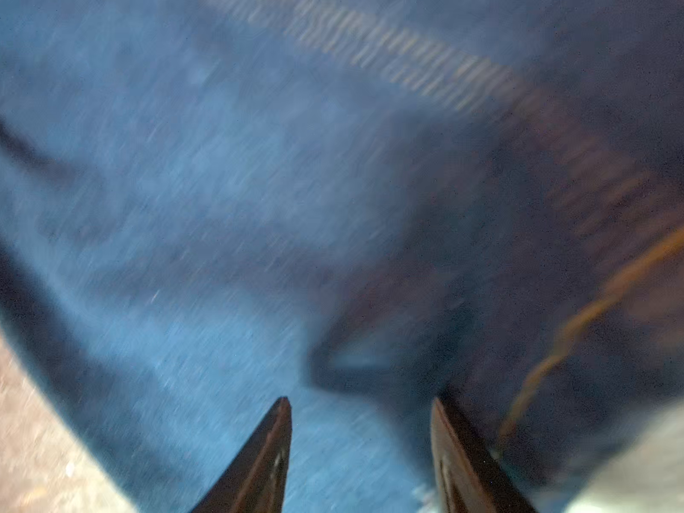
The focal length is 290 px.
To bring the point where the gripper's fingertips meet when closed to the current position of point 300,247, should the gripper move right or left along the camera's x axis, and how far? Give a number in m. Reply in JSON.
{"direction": "left", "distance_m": 0.019}

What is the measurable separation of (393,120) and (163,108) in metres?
0.09

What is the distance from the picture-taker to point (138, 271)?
0.13m

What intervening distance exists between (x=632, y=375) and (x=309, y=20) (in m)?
0.13

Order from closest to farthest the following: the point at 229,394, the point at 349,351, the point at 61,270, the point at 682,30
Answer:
1. the point at 682,30
2. the point at 349,351
3. the point at 229,394
4. the point at 61,270

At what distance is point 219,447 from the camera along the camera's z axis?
0.14 m

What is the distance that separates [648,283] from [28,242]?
0.26 metres

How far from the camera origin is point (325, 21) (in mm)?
86

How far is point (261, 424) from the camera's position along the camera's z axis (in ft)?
0.27

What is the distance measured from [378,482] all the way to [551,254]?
0.10m

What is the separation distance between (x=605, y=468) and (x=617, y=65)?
10.1 cm

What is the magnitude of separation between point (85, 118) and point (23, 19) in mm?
64

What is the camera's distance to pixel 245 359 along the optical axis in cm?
12.1

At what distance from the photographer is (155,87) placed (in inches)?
4.39

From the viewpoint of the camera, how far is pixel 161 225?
120 mm

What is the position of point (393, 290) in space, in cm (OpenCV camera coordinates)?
(1.7, 1.0, 9.4)

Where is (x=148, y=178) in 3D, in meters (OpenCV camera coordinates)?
(-0.077, -0.029, 0.119)

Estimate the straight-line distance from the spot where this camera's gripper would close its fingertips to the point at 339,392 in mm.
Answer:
15

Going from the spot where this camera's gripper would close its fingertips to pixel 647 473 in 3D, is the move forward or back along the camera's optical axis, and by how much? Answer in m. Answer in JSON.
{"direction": "back", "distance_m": 0.020}

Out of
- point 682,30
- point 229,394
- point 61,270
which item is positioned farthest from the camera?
point 61,270

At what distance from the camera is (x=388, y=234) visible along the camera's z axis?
92mm

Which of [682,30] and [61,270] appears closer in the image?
[682,30]

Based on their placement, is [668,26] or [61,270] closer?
[668,26]

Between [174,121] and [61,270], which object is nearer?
[174,121]

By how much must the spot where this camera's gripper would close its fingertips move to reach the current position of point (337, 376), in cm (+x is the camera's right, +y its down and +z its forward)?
(-0.6, -0.6, 1.3)

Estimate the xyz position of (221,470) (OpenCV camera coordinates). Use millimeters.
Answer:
(-55, 92, 138)

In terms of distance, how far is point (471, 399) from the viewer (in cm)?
9.0
